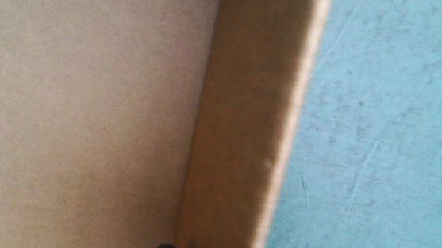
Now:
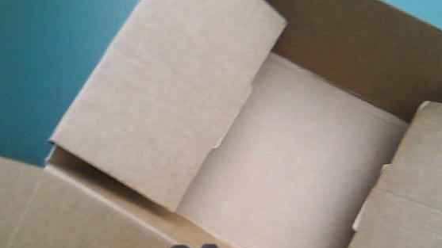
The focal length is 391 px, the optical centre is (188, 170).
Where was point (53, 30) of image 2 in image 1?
out of view
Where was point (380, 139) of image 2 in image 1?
out of view
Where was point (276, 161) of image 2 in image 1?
out of view
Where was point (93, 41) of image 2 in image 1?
out of view
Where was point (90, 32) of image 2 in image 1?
out of view
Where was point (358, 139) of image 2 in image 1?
out of view
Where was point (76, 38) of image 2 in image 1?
out of view
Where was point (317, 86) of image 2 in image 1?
out of view
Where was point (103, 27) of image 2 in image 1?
out of view
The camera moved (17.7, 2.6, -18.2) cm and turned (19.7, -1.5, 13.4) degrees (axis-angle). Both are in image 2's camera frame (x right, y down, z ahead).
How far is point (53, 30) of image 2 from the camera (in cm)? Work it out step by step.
In image 1: out of view, so can't triangulate
Depth by eye ≈ 38.7 cm
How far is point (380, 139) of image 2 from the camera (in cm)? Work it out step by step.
In image 1: out of view, so can't triangulate
Depth by eye ≈ 35.6 cm
